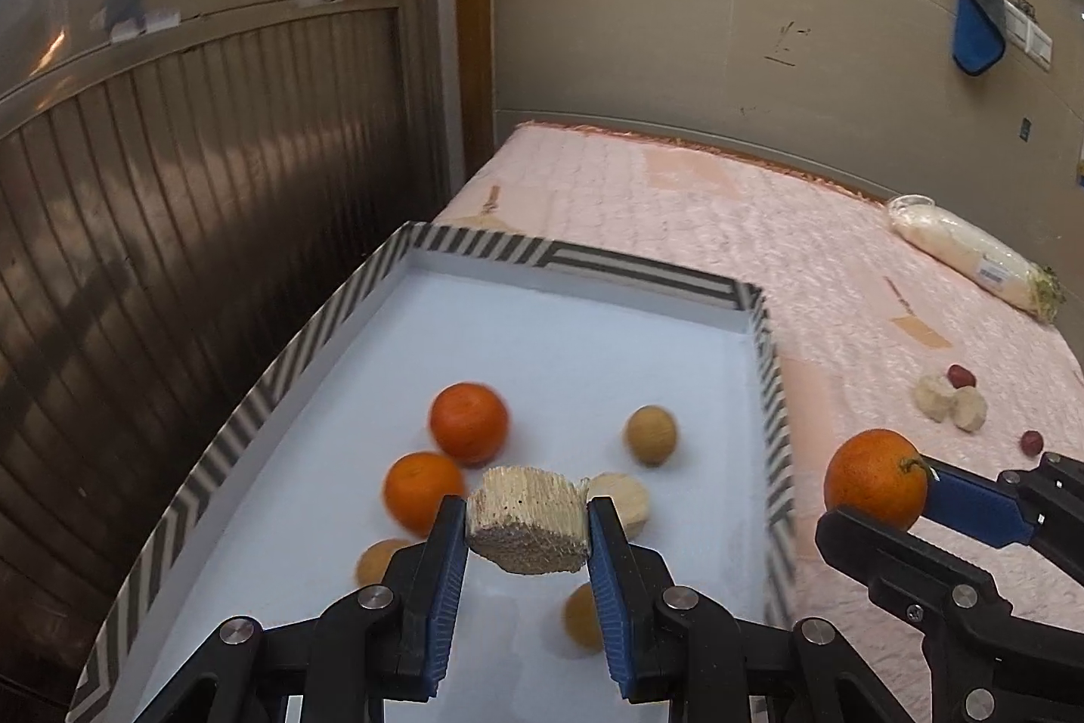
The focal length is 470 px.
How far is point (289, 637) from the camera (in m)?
0.070
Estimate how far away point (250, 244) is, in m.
0.326
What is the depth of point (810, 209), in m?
0.426
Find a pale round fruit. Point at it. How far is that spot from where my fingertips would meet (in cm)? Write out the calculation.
Where the fingertips would meet: pixel (522, 523), depth ≈ 13.1 cm
Pale round fruit: pixel (649, 430), depth ≈ 18.9 cm
Forward = object depth - fingertip depth = 18.9 - 13.1 = 5.8 cm
Right of the fingertips ≈ 5.3 cm
Down from the fingertips ≈ -2.3 cm
Straight-line distance = √(forward² + right² + down²) = √(5.8² + 5.3² + (-2.3)²) = 8.2 cm
